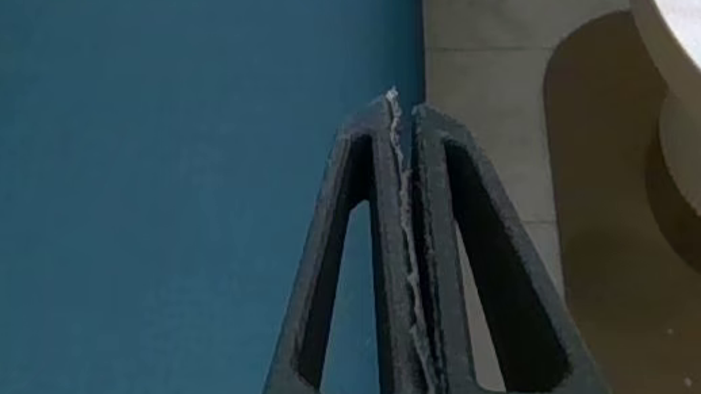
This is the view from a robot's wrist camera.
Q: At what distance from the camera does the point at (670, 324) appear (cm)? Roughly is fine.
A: 115
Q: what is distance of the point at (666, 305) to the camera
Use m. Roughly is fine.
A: 1.16
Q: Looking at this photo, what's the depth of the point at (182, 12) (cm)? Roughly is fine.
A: 82
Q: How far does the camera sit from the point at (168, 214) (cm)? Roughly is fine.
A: 68
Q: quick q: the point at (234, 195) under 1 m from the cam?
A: Yes
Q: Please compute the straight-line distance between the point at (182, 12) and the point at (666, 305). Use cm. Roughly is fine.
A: 73
